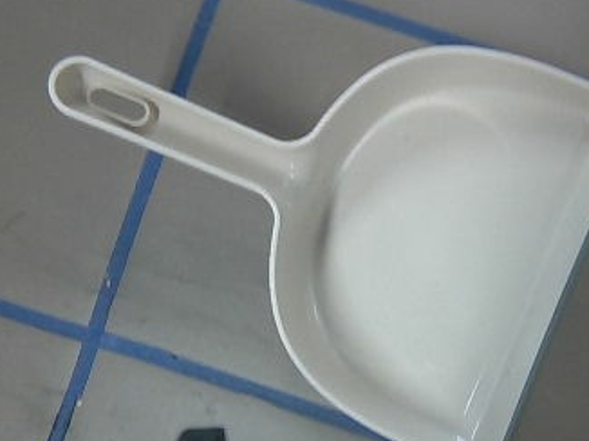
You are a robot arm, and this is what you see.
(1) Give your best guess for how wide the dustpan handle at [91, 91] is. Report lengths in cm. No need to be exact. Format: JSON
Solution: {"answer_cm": 3}
